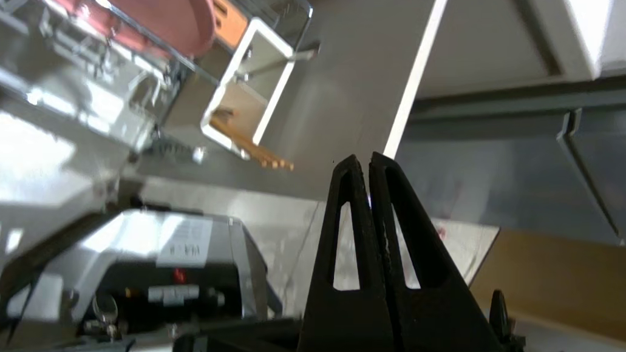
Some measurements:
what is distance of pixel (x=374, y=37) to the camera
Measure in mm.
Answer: It's about 465 mm away.
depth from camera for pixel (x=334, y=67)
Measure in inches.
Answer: Its depth is about 19.5 in.
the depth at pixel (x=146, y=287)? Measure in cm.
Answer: Pixel (x=146, y=287) sits about 73.7 cm away.
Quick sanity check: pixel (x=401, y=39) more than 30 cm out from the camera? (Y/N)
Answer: Y
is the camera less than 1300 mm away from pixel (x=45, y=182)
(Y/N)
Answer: Y
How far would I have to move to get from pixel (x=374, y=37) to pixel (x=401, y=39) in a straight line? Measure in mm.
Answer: roughly 47 mm
